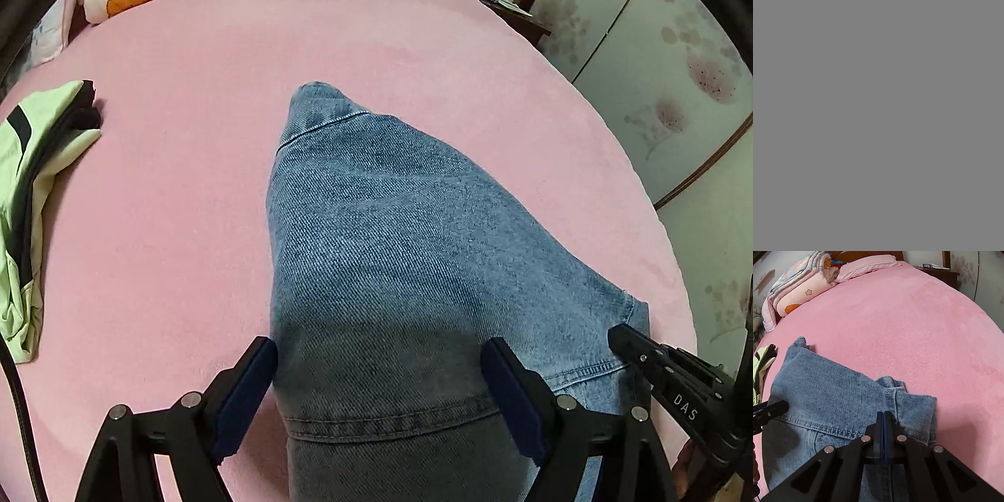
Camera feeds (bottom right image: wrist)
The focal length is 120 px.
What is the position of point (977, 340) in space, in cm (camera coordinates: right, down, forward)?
(19.3, -7.6, 16.4)

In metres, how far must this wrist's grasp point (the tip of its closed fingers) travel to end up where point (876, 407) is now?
0.015

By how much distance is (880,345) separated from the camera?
0.212 m

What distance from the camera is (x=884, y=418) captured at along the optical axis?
0.341ft

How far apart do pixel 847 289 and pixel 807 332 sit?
1.377 feet

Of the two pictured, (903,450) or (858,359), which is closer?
(903,450)

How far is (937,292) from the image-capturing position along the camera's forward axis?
0.298m

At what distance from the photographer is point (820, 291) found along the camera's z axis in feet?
2.371

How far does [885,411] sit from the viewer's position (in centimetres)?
11.4

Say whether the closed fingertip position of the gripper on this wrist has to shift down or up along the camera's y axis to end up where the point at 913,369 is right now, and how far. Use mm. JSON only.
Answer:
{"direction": "up", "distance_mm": 55}

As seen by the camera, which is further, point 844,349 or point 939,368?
point 844,349

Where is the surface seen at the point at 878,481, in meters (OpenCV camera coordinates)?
(-0.001, 0.095, 0.077)

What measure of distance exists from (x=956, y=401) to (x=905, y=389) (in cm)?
7.1

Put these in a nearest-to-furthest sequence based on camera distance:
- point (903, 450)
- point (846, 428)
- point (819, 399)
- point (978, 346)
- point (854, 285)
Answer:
point (903, 450) → point (846, 428) → point (819, 399) → point (978, 346) → point (854, 285)

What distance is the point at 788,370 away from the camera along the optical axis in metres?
0.163

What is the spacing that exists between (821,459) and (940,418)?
13.0cm

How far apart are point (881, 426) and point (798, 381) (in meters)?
0.140

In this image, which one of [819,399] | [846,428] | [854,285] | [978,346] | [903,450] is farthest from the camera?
[854,285]

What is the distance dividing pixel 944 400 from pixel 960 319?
0.210 meters

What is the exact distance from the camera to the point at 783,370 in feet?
0.551

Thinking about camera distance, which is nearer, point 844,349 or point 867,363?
point 867,363

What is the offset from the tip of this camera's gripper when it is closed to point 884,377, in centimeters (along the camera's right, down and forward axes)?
(0.1, -4.3, 3.3)

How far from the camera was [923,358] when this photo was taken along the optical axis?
17.3 centimetres

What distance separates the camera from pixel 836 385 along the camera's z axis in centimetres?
14.3

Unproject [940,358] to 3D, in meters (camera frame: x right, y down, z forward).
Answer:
(0.096, -0.029, 0.165)

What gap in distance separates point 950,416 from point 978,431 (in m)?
0.048

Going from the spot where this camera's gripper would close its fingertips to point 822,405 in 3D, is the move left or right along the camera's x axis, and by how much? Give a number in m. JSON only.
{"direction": "left", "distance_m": 0.074}
